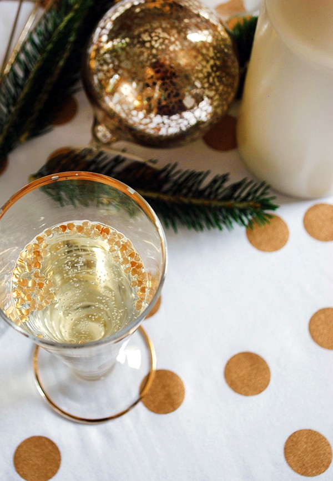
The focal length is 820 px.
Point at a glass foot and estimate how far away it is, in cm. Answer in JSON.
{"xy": [101, 389], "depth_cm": 44.2}
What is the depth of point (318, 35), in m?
0.381
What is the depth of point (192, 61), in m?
0.444
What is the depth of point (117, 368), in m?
0.447
